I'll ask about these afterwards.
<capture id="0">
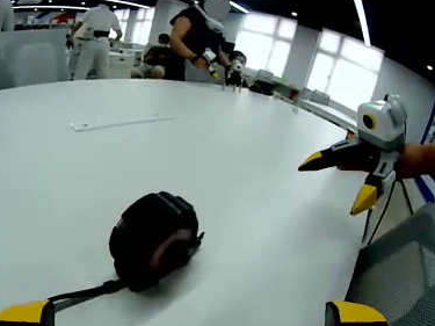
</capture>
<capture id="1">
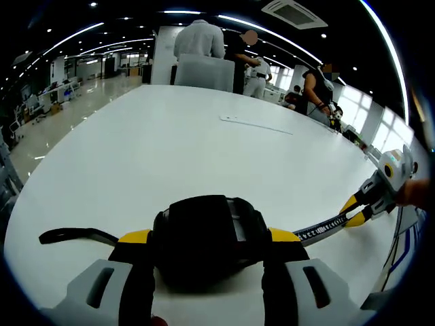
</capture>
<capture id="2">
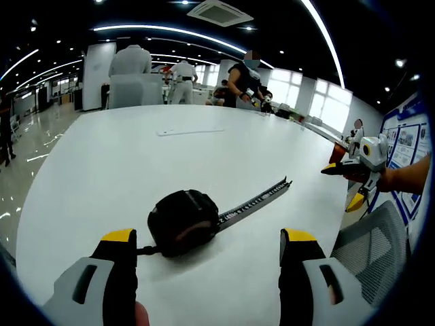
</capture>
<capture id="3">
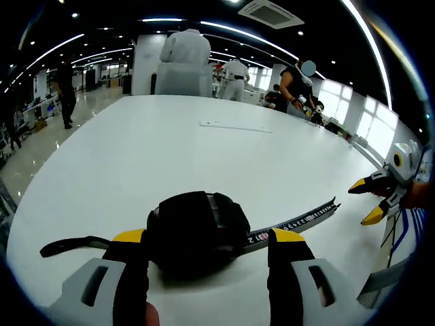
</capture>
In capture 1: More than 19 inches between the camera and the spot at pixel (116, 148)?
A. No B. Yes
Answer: A. No
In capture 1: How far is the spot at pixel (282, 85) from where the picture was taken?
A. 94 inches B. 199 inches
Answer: B. 199 inches
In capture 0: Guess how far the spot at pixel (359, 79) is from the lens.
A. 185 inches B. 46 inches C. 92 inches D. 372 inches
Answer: A. 185 inches
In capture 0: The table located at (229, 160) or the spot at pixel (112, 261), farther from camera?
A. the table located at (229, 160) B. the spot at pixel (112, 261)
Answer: A. the table located at (229, 160)
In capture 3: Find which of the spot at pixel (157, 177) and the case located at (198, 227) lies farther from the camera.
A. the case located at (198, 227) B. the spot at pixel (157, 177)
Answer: B. the spot at pixel (157, 177)
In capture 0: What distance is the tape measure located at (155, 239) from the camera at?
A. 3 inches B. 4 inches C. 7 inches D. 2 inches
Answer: C. 7 inches
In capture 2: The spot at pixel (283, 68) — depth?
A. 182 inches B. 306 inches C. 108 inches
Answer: A. 182 inches
